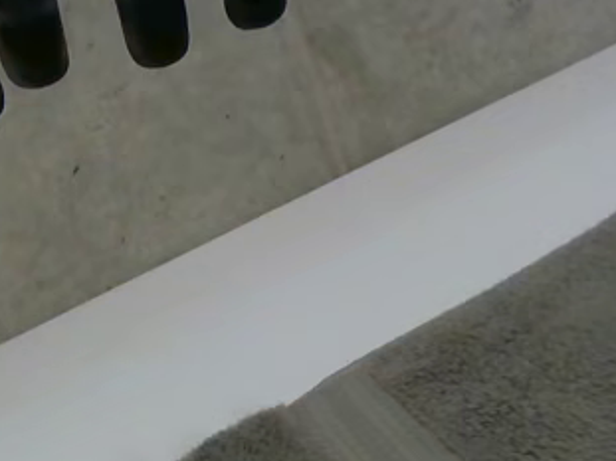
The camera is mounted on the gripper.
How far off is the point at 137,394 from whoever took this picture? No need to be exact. 45 cm.
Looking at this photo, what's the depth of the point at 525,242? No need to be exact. 47 cm.
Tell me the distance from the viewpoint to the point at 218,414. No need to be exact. 40 cm.
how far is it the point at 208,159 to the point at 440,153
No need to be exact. 19 cm.
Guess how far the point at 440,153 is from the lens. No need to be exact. 65 cm.
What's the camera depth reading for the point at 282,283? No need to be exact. 52 cm.
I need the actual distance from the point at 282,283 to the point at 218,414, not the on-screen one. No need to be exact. 14 cm.
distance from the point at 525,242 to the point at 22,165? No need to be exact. 38 cm.
